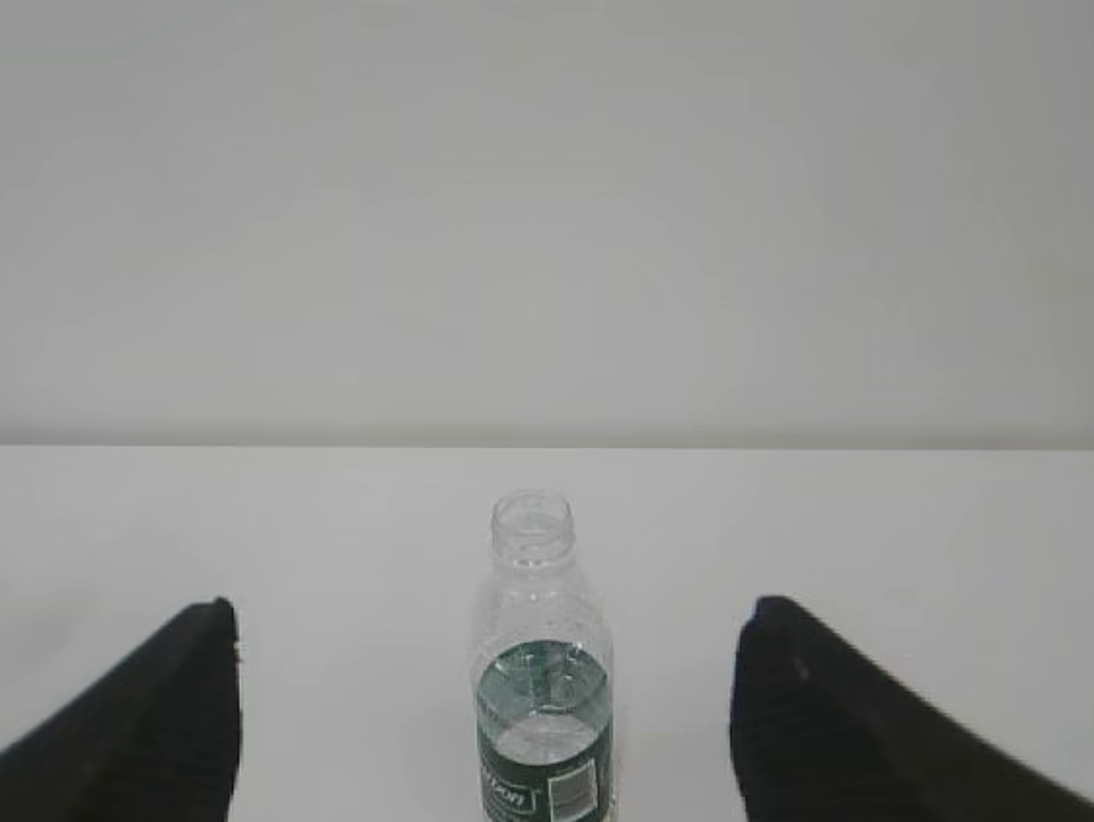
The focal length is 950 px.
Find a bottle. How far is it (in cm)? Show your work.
Location: (542, 641)
Edge pixels: (472, 680), (610, 678)
Span in the image = √((610 − 472)² + (680 − 678)²) = 138 px
Actual span ≈ 5.2 cm
Distance = focal length × actual span / span in the image = 950 × 5.2 / 138 = 35.8 cm
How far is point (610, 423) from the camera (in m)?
0.691
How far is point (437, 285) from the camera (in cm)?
64.4
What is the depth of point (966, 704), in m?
0.456
